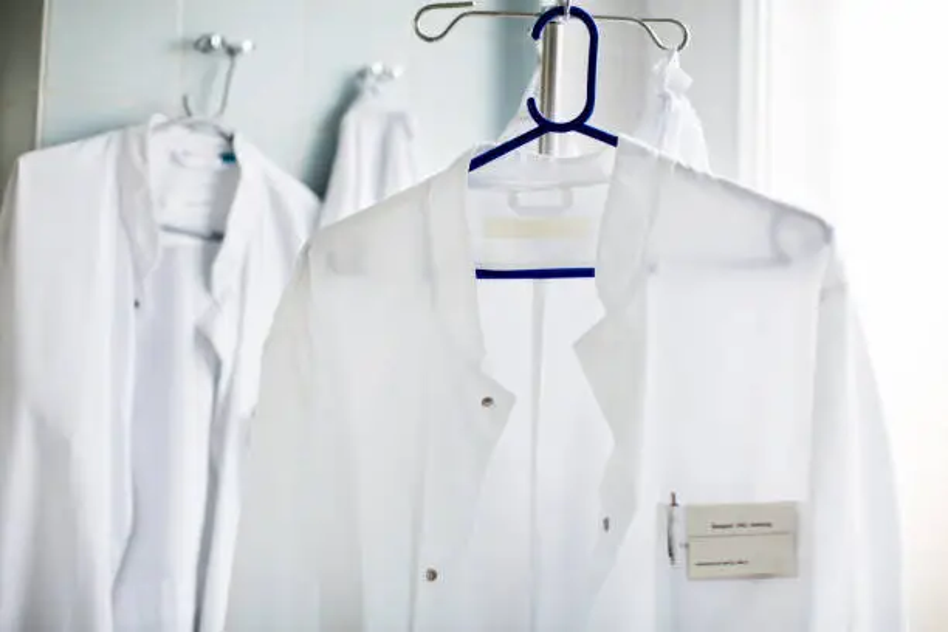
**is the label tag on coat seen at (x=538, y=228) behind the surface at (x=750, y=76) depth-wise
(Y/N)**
N

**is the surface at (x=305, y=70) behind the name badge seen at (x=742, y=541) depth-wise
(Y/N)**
Y

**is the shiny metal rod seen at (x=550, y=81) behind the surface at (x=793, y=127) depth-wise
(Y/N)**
N

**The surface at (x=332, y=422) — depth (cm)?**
The depth is 123.0 cm.

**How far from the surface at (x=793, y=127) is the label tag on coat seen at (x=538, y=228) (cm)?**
Around 35.6 cm, point to point.

